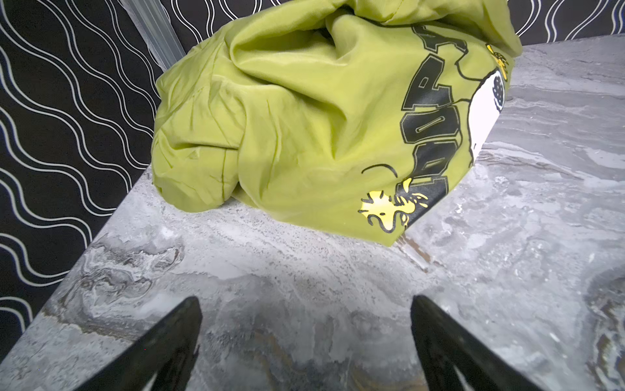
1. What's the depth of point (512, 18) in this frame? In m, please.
Point (512, 18) sits about 0.333 metres away.
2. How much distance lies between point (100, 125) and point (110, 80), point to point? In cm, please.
6.7 centimetres or so.
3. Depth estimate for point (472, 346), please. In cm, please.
6.7 centimetres from the camera.
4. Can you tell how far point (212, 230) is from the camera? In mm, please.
201 millimetres or so.
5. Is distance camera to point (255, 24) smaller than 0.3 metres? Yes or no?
Yes
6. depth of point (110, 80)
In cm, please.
Its depth is about 30.9 centimetres.
